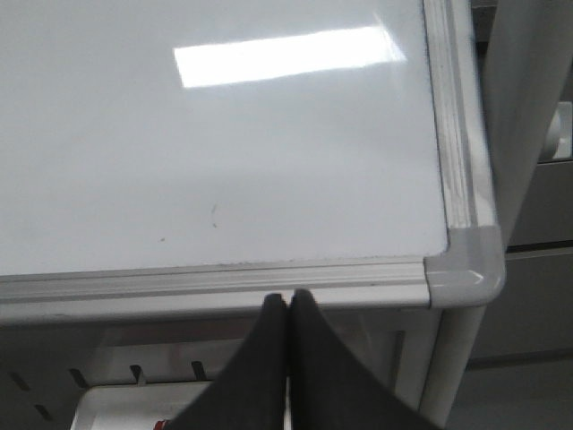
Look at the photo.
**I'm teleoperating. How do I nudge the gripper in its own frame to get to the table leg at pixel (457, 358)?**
3.8 inches right; 3.9 inches down; 4.1 inches forward

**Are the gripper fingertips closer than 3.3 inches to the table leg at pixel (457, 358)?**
No

